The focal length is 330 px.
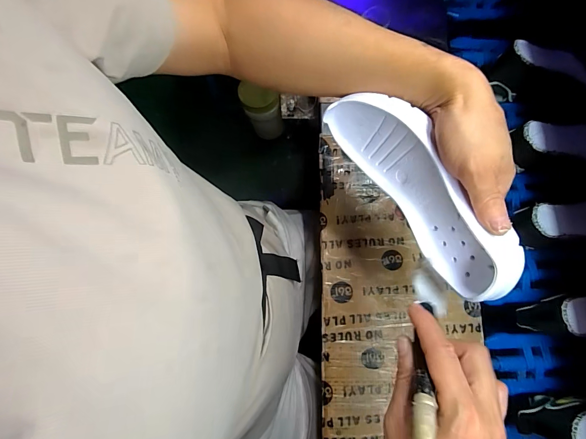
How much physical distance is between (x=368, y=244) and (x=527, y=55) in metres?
0.416

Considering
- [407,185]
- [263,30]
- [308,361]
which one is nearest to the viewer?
[263,30]

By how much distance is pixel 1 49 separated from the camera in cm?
18.1

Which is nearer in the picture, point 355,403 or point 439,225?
point 439,225

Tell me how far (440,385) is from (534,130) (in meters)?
0.472

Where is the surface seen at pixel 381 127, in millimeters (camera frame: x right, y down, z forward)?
(86, -89, 314)

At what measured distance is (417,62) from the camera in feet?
0.848

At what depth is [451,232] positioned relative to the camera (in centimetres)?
30.3

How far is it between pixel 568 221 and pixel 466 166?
1.233 ft

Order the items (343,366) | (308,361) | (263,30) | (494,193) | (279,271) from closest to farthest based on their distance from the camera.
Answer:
(494,193) < (263,30) < (279,271) < (343,366) < (308,361)

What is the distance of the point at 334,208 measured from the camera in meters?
0.539

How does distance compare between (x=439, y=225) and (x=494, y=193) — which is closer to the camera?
(x=494, y=193)

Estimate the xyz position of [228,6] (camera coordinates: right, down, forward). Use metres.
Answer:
(-0.055, -0.185, 0.298)

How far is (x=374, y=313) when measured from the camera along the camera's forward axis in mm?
501

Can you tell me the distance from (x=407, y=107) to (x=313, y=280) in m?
0.469

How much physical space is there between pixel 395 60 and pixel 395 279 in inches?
13.36

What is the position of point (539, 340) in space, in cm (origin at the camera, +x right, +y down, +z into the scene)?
(41.0, 20.1, 51.5)

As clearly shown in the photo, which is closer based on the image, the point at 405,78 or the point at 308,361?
the point at 405,78

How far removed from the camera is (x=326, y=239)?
1.739 feet

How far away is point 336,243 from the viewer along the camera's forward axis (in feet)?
1.730

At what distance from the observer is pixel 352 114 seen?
12.62 inches

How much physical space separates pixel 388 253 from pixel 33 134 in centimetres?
44.6

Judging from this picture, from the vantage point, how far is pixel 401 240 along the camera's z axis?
520mm
